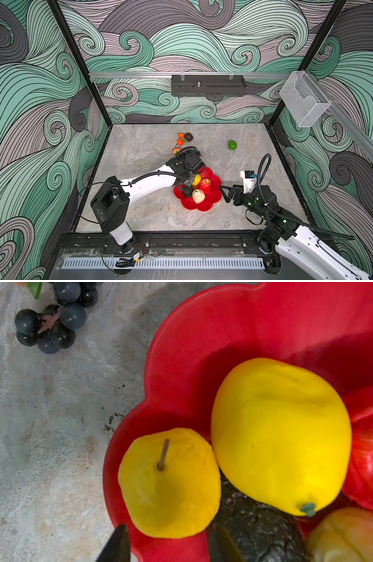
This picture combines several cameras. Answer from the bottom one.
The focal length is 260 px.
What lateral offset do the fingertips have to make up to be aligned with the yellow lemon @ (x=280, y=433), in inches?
right by 2.0in

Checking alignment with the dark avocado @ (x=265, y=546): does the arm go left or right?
right

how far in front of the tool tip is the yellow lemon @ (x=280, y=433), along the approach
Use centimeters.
3.2cm

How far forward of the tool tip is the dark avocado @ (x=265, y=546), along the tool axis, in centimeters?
2.4cm

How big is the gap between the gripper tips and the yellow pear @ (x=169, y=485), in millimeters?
30mm

